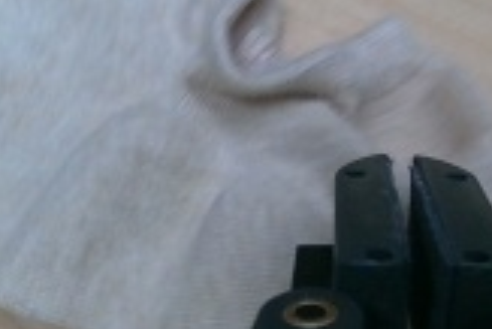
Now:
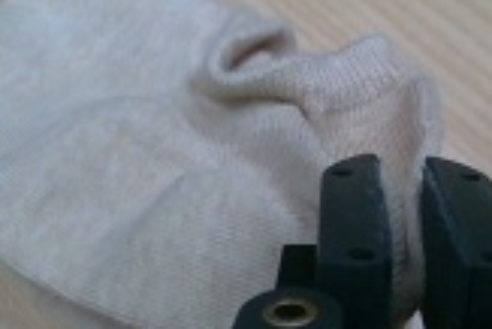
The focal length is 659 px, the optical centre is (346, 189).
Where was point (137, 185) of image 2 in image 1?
moved
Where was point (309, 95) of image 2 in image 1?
moved
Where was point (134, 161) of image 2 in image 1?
moved
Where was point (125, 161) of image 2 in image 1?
moved
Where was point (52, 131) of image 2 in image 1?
moved
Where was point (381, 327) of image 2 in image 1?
on the gripper
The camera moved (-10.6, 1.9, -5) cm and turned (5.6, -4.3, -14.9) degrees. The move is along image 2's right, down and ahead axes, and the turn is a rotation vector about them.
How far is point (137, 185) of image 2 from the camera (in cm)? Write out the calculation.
Match in image 1: it moved, so can't triangulate
Estimated depth ≈ 11.8 cm
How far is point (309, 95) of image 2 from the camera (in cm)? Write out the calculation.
Match in image 1: it moved, so can't triangulate
Estimated depth ≈ 12.1 cm
